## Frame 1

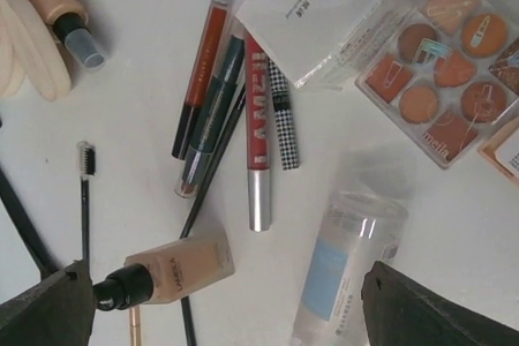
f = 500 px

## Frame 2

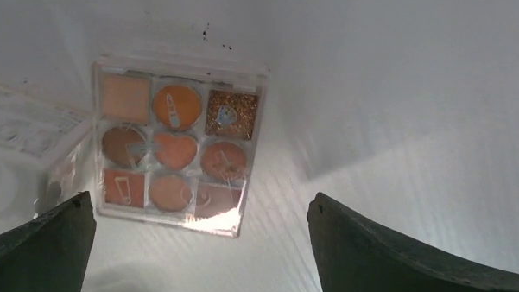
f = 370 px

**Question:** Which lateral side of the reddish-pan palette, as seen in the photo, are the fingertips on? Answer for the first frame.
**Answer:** left

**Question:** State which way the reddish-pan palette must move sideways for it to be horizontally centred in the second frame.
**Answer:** right

